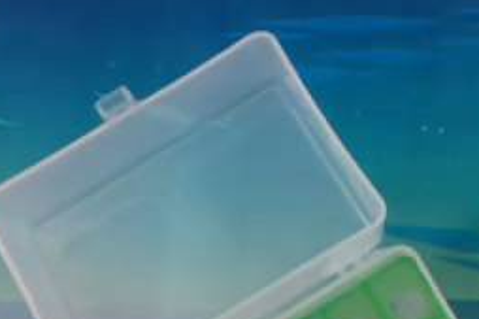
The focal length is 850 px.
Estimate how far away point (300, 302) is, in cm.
28.6
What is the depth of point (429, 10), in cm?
41.5
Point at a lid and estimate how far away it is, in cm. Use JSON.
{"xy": [202, 212], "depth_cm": 41.3}
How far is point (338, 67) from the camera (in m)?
0.414
